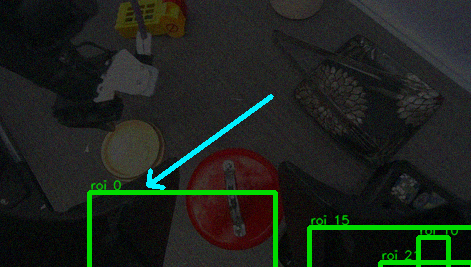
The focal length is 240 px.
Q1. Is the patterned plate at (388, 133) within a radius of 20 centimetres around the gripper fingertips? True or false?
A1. False

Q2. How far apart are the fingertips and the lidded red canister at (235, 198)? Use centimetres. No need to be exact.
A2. The separation between the fingertips and the lidded red canister at (235, 198) measures 9 centimetres.

